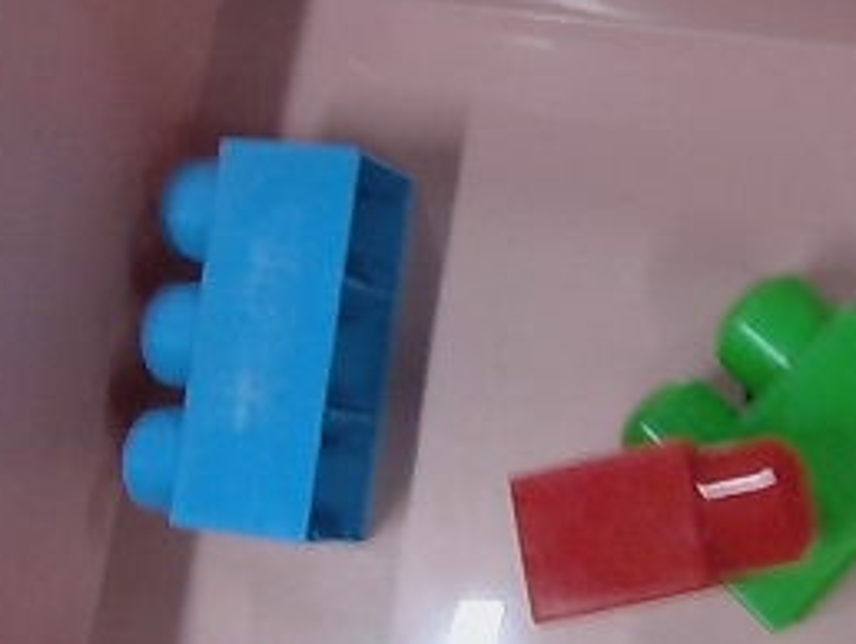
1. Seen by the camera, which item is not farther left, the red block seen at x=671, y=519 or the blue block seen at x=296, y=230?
the red block
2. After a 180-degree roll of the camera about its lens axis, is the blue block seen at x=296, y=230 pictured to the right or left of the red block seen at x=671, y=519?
right
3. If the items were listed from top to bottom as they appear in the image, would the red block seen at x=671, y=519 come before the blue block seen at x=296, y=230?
no
